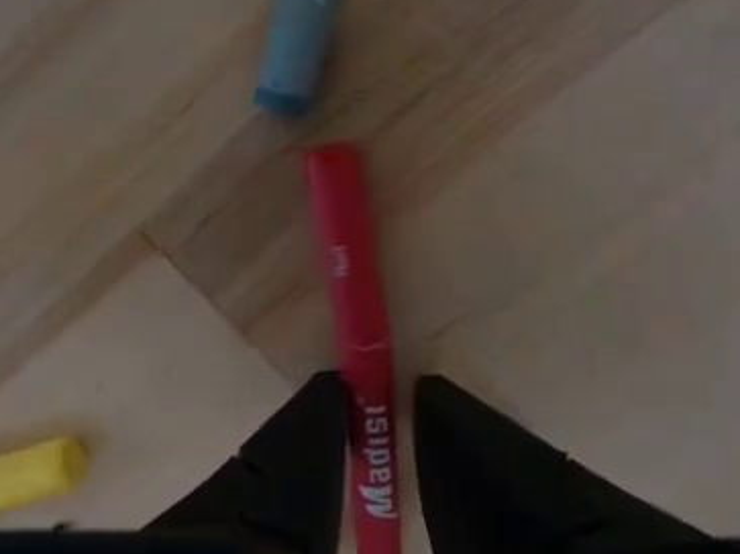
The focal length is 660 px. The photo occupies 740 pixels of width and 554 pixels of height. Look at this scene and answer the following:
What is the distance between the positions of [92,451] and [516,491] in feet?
0.23

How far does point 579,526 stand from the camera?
61 mm

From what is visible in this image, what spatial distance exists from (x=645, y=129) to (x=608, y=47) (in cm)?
1.1

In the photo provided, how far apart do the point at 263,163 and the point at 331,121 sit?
10 millimetres

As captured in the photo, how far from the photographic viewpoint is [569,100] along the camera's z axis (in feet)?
0.28

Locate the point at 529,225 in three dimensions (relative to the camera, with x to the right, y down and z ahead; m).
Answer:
(0.021, -0.007, 0.090)

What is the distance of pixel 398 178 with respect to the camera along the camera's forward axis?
0.288ft

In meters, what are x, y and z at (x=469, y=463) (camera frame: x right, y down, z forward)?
(0.011, 0.022, 0.077)

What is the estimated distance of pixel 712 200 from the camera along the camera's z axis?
0.09m

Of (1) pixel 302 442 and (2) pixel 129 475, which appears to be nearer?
(1) pixel 302 442

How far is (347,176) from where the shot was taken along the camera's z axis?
0.09 meters

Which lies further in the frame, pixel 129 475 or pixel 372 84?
pixel 129 475

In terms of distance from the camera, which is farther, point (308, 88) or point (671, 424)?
point (671, 424)

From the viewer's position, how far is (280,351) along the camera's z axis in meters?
0.10

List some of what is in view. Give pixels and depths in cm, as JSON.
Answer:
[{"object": "red crayon", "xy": [345, 273], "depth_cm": 8.8}]

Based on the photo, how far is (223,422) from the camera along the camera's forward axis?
0.331 feet

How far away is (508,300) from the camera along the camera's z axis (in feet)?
0.31

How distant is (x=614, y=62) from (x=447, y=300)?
0.121 ft
